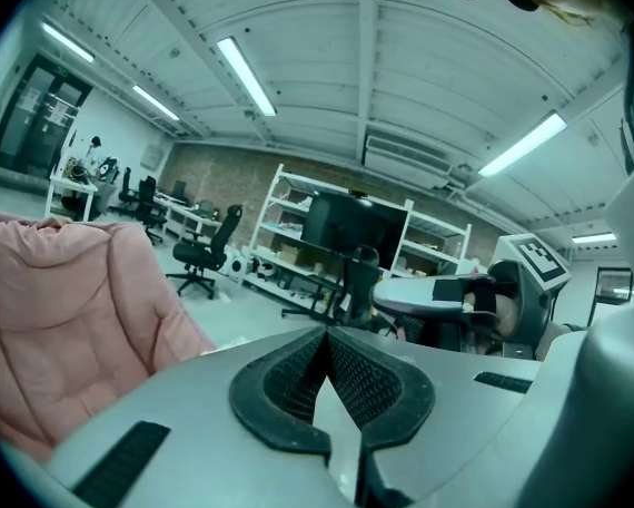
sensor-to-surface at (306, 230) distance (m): 2.2
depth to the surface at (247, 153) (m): 3.3
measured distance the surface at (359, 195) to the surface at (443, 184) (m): 1.5
